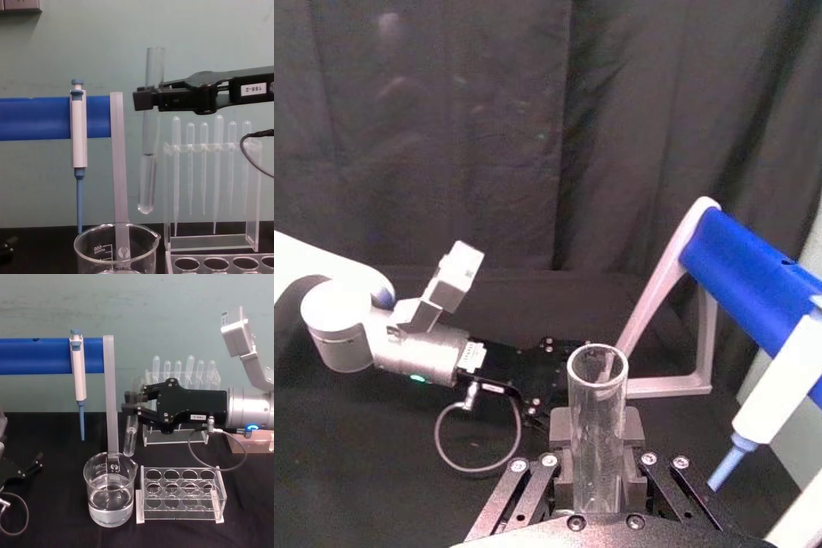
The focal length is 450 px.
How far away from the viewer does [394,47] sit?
0.698 metres

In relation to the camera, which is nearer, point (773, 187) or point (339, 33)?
point (339, 33)

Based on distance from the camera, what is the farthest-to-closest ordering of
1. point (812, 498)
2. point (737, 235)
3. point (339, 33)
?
point (339, 33) → point (737, 235) → point (812, 498)

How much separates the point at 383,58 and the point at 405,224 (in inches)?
11.08

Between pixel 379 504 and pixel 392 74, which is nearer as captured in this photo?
pixel 379 504

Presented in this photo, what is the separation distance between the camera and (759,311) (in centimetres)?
38.0

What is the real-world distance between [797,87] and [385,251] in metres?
0.804

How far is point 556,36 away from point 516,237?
14.04 inches

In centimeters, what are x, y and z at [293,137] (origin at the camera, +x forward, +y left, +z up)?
(75.4, 42.3, 22.7)

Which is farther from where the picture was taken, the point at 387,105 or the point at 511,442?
the point at 387,105

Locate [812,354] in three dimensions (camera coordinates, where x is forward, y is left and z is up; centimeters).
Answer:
(29.7, -17.9, -5.5)

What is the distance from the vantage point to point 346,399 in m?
0.543

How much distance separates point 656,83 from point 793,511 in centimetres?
67.5

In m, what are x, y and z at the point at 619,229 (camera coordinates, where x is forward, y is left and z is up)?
(0.898, -0.143, 0.088)

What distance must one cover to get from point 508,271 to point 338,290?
1.550ft

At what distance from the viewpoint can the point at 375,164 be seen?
78.4cm

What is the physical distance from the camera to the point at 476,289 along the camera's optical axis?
0.817 m

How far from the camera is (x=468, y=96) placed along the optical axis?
740 mm

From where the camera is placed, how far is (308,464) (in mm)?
462

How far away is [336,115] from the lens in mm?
741

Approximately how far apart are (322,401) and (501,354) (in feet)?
0.805

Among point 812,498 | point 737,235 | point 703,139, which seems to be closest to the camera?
point 812,498

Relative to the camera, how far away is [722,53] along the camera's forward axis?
74.7 cm
